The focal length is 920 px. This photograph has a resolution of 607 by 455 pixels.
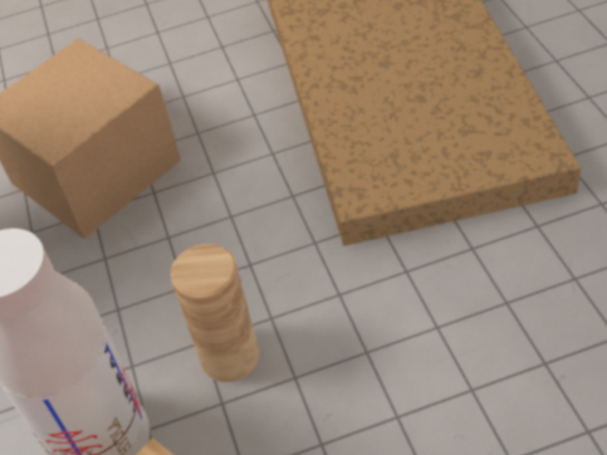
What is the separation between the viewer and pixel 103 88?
0.476 metres

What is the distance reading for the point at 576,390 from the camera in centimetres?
40.5

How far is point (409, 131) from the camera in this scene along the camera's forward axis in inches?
19.17

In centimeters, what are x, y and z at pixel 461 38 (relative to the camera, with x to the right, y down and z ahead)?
(9.1, -10.9, 53.0)

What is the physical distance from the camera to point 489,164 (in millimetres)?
466

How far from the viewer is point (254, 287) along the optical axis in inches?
18.01

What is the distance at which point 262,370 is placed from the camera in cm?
42.7

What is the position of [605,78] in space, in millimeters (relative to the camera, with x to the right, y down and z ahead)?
(171, -85, 526)

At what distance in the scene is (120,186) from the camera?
49.0cm

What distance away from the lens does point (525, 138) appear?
1.557 ft

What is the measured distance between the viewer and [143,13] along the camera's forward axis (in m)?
0.614

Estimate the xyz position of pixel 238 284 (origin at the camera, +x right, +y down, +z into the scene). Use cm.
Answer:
(-2.7, 2.4, 38.3)
